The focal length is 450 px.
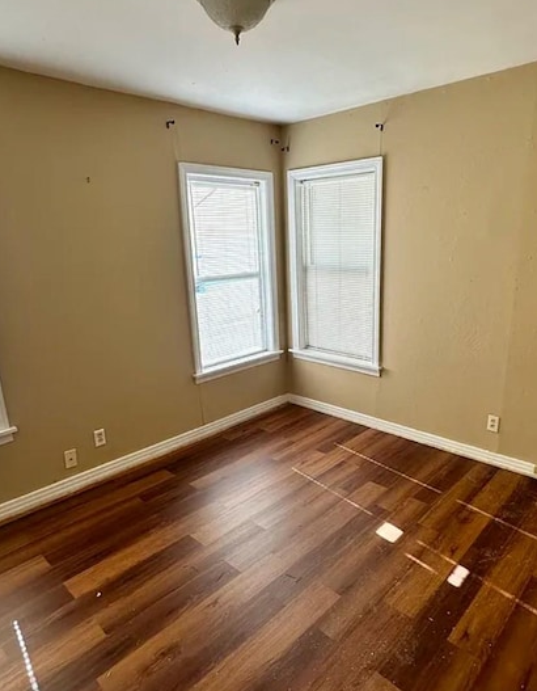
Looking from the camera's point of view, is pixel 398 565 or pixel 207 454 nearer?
pixel 398 565

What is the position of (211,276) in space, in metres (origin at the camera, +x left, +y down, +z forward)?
(0.43, -0.53, 3.52)

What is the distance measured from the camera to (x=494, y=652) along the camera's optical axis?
5.24ft

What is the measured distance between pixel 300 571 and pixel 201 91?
9.21 ft

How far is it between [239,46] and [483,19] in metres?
1.09

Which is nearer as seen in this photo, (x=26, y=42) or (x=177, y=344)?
(x=26, y=42)

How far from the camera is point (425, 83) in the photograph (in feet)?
8.94

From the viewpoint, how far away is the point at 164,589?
203 centimetres

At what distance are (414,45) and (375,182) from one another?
1065 mm

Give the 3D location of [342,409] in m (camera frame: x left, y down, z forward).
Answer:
(-0.66, 0.57, 3.81)

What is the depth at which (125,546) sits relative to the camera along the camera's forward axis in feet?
7.71

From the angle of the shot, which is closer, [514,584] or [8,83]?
[514,584]

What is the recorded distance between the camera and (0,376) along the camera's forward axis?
2546 mm

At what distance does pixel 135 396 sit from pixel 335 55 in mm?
2371

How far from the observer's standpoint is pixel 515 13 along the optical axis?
1.86m

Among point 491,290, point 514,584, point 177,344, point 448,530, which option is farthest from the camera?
point 177,344

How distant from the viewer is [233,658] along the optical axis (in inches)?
65.3

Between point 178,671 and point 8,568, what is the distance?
1.14 meters

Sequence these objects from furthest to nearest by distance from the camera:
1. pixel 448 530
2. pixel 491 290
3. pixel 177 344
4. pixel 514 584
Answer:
pixel 177 344
pixel 491 290
pixel 448 530
pixel 514 584

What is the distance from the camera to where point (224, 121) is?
3388 millimetres

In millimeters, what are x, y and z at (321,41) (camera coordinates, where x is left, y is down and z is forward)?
(-259, -1420, 2132)

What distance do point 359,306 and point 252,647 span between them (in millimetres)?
2472

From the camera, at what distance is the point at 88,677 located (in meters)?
1.64
